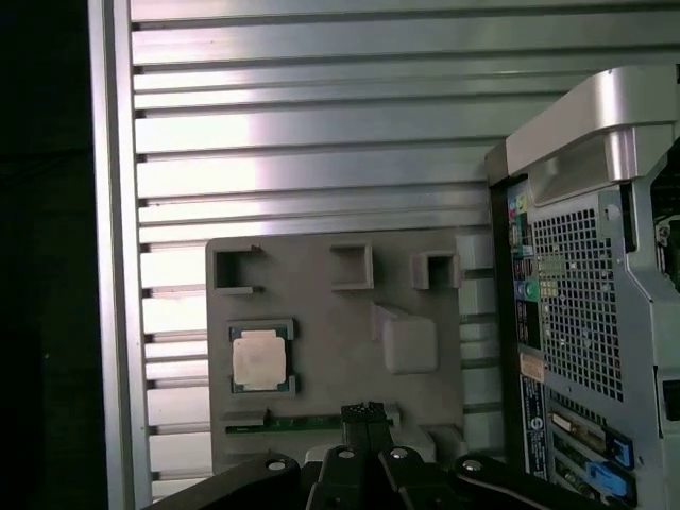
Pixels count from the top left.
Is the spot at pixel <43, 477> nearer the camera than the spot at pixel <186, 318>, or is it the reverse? The spot at pixel <186, 318> is in front.
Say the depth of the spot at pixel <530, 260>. About 13 inches from the camera.
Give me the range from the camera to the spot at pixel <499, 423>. Roughly 15 inches from the viewpoint.
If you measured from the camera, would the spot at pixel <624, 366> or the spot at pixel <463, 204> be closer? The spot at pixel <624, 366> is closer to the camera.
